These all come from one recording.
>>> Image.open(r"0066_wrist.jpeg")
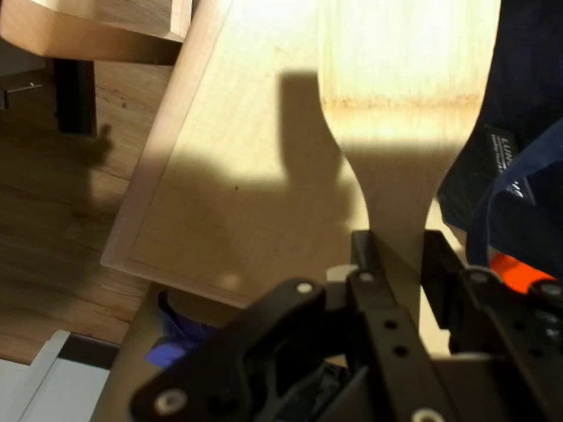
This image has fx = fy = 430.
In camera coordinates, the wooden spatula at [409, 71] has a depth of 14.3 cm.
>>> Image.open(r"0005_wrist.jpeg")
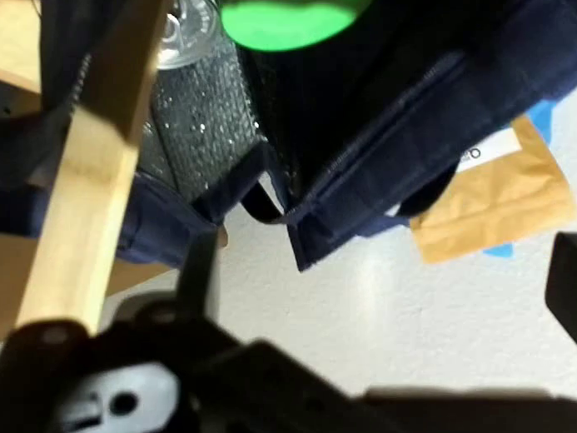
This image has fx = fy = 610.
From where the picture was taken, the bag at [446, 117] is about 22.9 cm away.
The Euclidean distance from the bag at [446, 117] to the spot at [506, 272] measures 67.1 cm.
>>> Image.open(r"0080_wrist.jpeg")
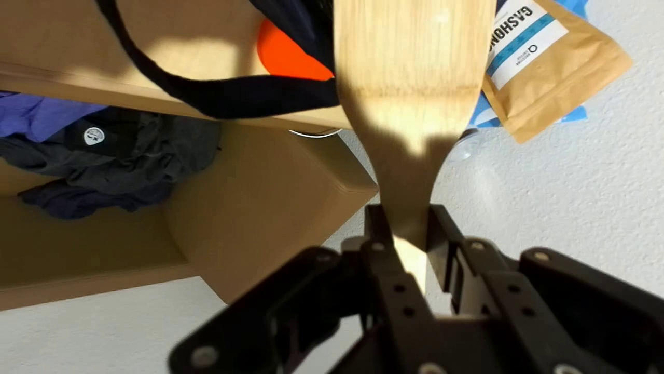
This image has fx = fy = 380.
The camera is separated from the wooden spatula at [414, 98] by 14.6 cm.
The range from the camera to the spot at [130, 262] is 103.0 cm.
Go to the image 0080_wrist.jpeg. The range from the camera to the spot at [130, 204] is 100.1 cm.
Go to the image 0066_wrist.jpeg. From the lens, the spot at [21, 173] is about 119.8 cm away.
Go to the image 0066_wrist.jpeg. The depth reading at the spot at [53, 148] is 118.0 cm.
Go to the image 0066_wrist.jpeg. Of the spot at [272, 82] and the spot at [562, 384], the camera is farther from the spot at [272, 82].
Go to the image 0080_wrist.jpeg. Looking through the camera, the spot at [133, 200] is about 99.8 cm away.
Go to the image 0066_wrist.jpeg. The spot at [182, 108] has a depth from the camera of 40.4 cm.
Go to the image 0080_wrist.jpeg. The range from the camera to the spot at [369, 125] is 15.0 cm.
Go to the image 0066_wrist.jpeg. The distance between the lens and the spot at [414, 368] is 8.1 cm.
